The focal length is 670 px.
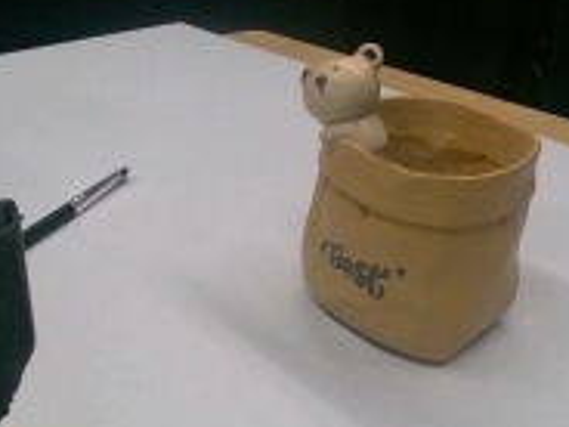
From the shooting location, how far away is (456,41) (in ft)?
5.51

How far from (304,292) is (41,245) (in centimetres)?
13.0

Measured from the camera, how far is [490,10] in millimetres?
1601

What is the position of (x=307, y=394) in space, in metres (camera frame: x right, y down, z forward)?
(0.008, 0.062, 0.237)

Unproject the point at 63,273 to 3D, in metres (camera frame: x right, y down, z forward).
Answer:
(-0.098, 0.027, 0.302)

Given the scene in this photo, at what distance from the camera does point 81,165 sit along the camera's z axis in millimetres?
403

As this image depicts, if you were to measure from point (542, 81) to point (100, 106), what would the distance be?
136.0cm

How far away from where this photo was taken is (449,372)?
24.6cm

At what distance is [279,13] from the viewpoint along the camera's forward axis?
1638mm

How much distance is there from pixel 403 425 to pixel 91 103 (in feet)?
1.18

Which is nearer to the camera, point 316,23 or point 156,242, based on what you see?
point 156,242

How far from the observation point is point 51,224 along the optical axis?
33.3cm

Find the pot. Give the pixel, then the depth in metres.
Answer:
(422,261), 0.229 metres

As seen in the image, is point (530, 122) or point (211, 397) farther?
point (530, 122)

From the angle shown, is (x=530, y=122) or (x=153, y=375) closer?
(x=153, y=375)

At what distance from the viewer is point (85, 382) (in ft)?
0.80

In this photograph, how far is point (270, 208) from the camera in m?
0.35

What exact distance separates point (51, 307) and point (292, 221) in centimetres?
12.3
